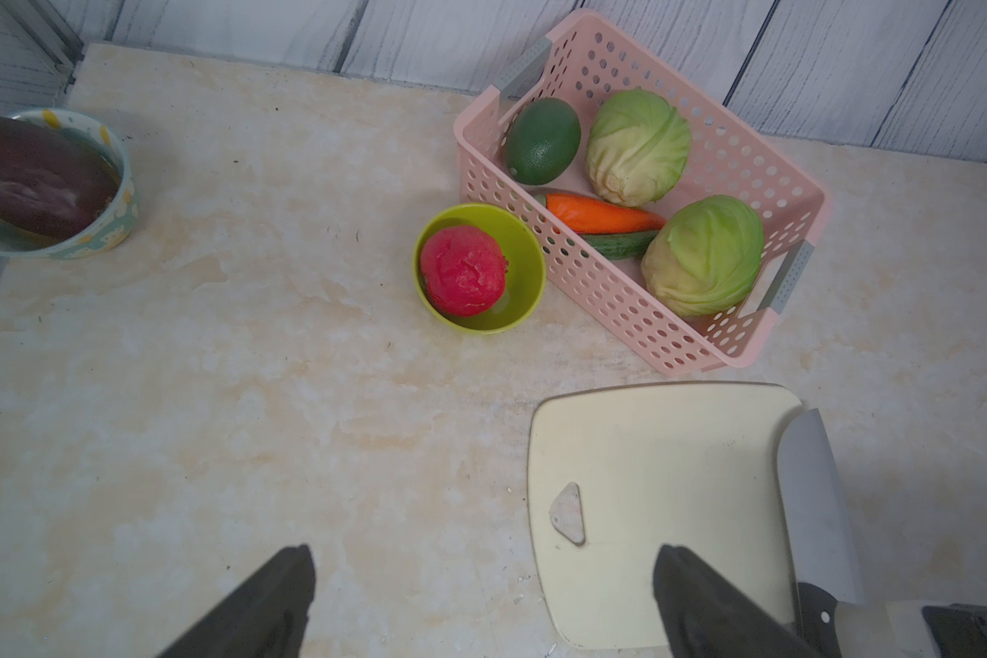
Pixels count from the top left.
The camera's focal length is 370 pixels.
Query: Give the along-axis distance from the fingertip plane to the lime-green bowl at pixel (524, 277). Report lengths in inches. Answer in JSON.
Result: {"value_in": 9.9}
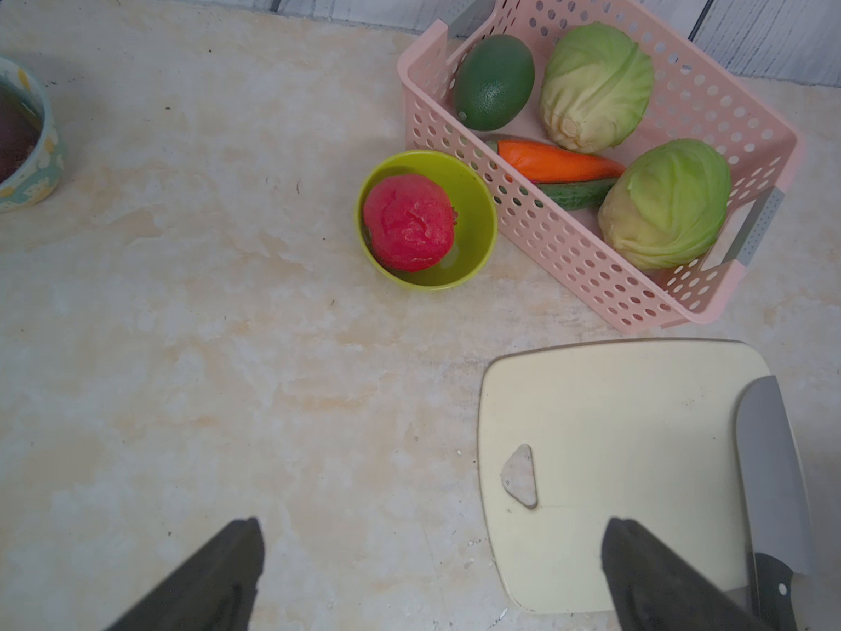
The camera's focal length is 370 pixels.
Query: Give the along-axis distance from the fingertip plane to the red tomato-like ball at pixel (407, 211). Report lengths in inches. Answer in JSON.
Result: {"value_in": 8.0}
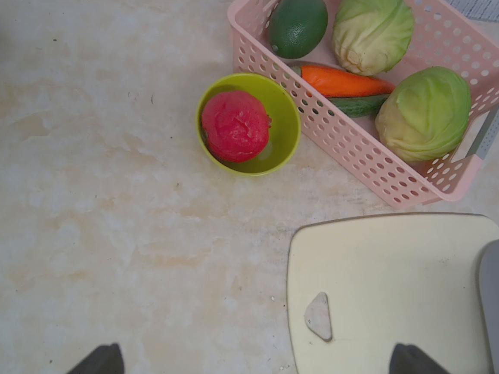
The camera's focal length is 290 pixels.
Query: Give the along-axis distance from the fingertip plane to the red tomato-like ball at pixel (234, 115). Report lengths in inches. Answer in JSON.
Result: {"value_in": 8.5}
